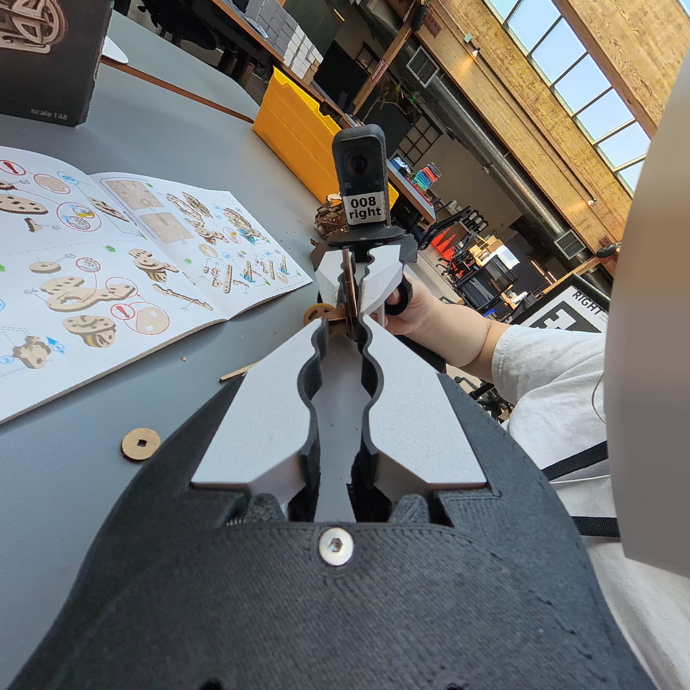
If you stretched a string from the surface at [209, 477] straight to the surface at [626, 668], how long would it be in m? Round it. Tell me briefly.
Around 0.08 m, point to point.
Need depth of the surface at [510, 444] from the camera. Report lengths in m. Round it. Tell me briefly.
Around 0.07 m.
How much distance lies between the surface at [652, 668] and the surface at [297, 398], point to point in m? Round it. Tell me briefly.
approx 0.29 m
